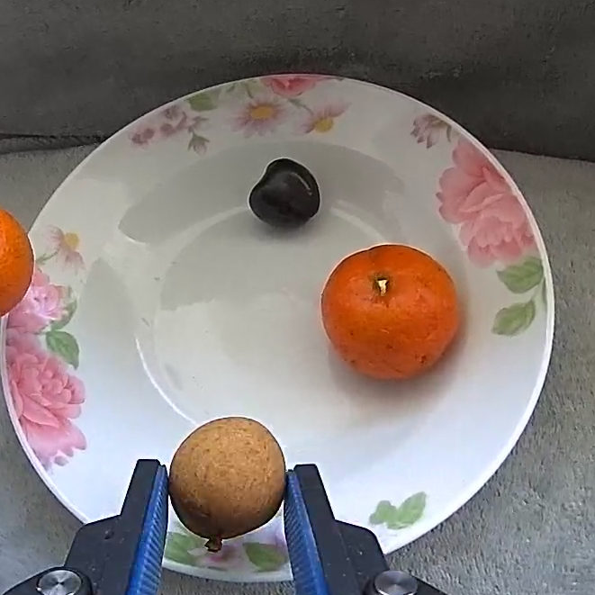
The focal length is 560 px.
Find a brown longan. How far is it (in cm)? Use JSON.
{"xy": [228, 487], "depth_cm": 11.1}
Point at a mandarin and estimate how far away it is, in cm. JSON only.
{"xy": [390, 311], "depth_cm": 14.5}
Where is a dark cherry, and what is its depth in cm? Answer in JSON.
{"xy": [284, 192], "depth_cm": 18.7}
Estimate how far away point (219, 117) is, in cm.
20.5
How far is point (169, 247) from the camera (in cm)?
20.9
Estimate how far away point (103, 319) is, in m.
0.195
